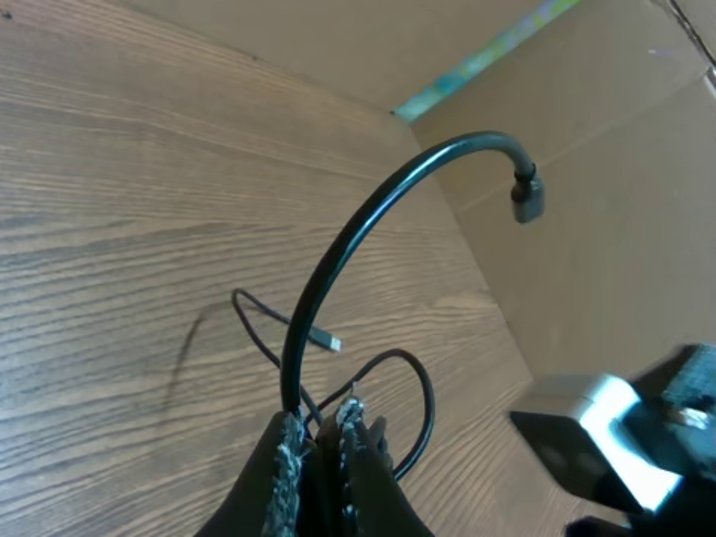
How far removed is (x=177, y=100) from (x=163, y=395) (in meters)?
0.30

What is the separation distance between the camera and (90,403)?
0.952 ft

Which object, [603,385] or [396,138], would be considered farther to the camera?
[396,138]

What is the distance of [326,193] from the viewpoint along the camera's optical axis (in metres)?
0.62

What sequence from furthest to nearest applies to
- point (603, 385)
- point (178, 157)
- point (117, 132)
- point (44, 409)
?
point (178, 157) → point (117, 132) → point (44, 409) → point (603, 385)

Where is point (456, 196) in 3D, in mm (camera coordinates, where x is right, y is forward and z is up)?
(192, 966, 141)

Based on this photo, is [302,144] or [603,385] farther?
[302,144]

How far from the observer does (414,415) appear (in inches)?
21.84

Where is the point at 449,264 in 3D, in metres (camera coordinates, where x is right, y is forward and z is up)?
(0.153, 0.833, 0.008)

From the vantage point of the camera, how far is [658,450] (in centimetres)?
15.8

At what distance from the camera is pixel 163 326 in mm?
354

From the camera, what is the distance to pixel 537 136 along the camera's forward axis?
879 mm

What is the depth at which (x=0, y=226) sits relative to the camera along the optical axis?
0.961ft

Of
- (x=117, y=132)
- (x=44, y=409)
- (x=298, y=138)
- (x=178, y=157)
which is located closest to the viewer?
(x=44, y=409)

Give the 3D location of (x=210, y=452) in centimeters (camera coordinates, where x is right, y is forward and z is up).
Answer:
(-10.6, 33.9, -13.1)

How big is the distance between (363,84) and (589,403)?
75.2 cm

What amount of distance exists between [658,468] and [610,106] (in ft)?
2.61

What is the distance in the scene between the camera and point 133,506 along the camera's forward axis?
28.4 centimetres

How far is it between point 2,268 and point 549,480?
0.76 m

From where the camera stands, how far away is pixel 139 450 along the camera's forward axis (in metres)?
0.30

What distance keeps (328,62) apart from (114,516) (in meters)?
0.65

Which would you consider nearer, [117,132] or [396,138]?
[117,132]

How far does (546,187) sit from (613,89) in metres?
0.18
